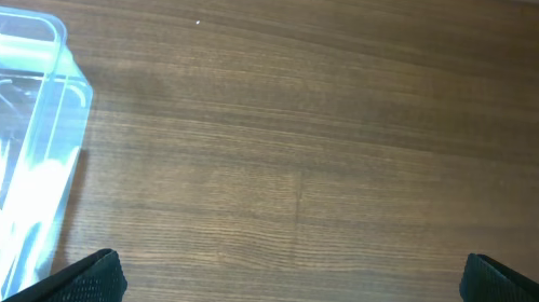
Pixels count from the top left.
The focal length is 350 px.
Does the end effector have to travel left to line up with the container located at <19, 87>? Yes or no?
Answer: Yes.
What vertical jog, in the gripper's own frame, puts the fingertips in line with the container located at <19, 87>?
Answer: Down by 2.9cm.
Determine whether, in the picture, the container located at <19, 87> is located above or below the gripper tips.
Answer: Above.
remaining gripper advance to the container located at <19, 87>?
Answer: Approx. 27.9cm.
